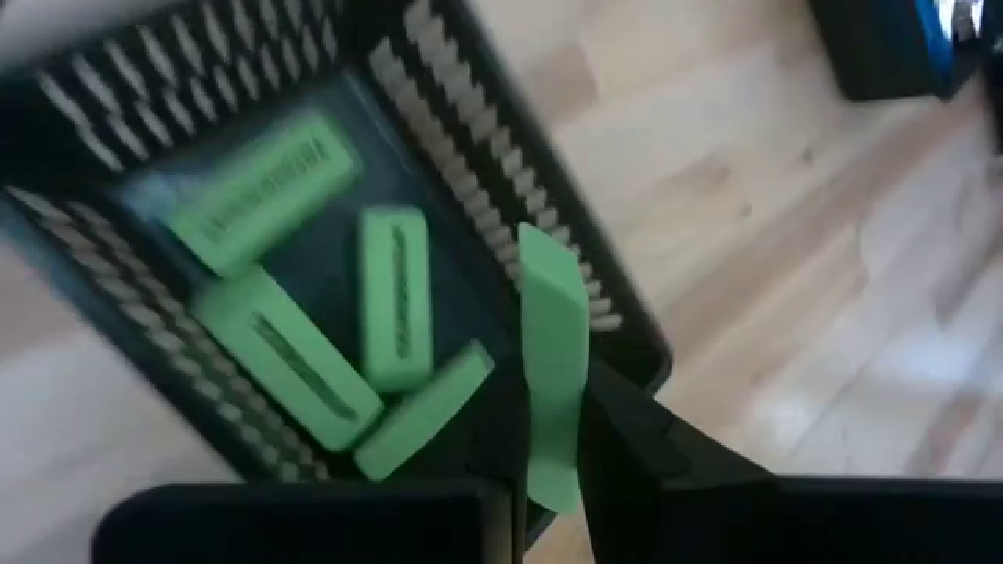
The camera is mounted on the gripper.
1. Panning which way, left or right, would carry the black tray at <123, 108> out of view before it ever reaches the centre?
right
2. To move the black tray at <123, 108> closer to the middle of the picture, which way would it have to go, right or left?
right
